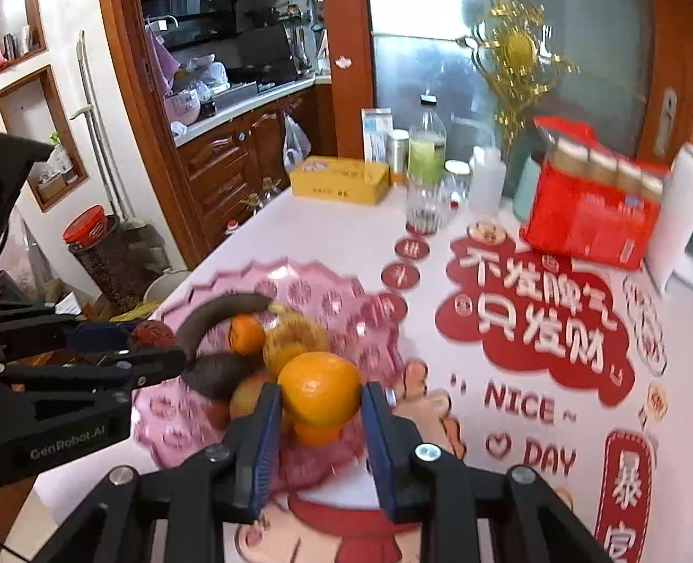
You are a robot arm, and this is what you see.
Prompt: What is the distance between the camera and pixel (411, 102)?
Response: 62.4 centimetres.

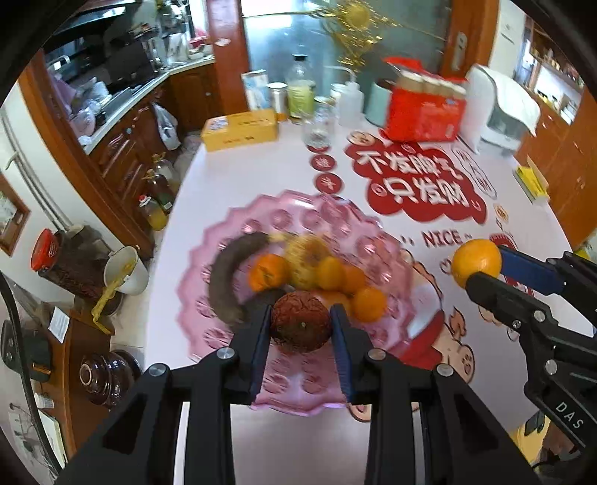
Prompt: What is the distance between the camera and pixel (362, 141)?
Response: 50.9 centimetres.

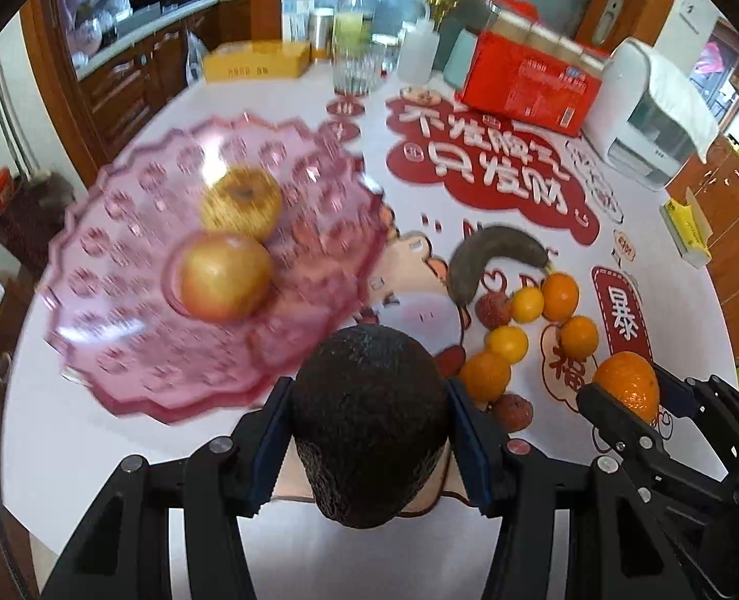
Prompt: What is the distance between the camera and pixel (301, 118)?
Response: 37.5 centimetres.

